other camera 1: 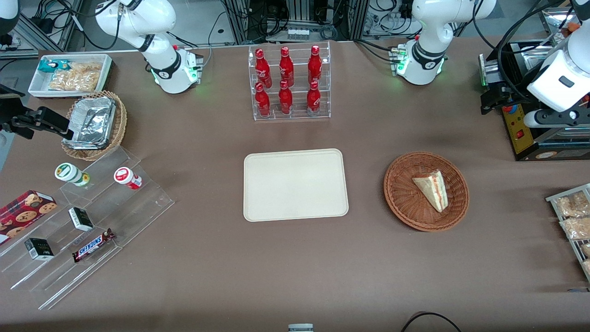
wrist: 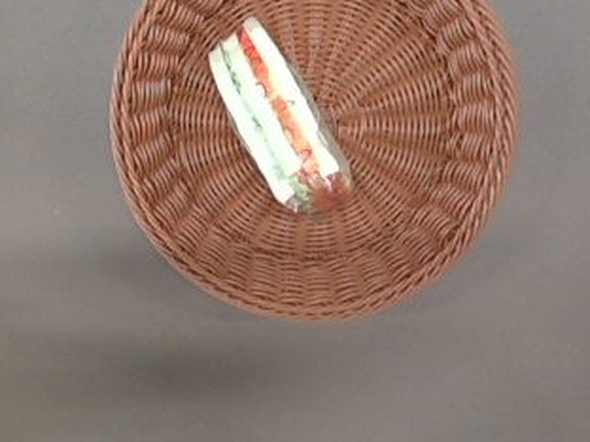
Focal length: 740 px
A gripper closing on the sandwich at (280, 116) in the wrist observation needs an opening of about 5 centimeters.
